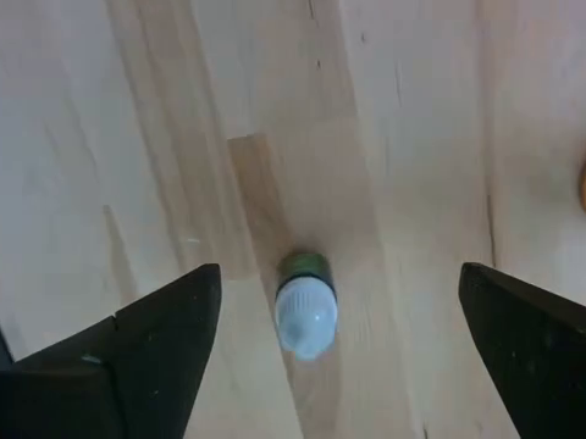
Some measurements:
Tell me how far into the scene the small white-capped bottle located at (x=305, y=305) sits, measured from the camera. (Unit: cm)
11.1
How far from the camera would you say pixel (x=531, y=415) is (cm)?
7.6
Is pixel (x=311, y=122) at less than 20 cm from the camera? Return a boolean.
true
